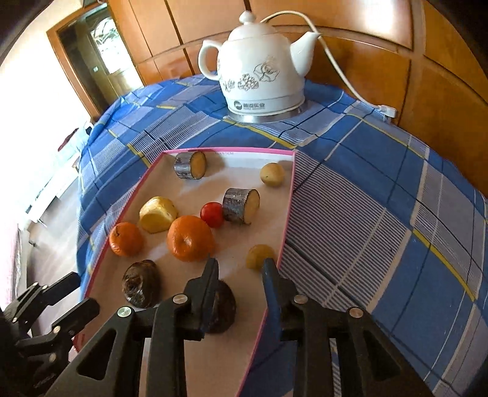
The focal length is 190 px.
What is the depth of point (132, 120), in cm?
48.5
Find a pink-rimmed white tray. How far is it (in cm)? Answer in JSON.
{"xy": [217, 363], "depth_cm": 11.9}
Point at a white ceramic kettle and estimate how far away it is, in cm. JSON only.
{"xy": [261, 71], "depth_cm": 21.2}
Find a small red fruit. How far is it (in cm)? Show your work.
Position in the image: (210, 213)
Opposite edges: (209, 202), (213, 227)
Size in pixels = √((213 − 209)² + (227 − 202)²) = 25 px
True size ≈ 2.5 cm
Distance from the camera = focal length × true size ÷ size in pixels = 190 × 2.5 ÷ 25 = 19.0 cm
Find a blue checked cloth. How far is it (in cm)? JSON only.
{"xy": [387, 229], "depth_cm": 15.2}
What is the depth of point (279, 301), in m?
0.076
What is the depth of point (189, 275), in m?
0.168
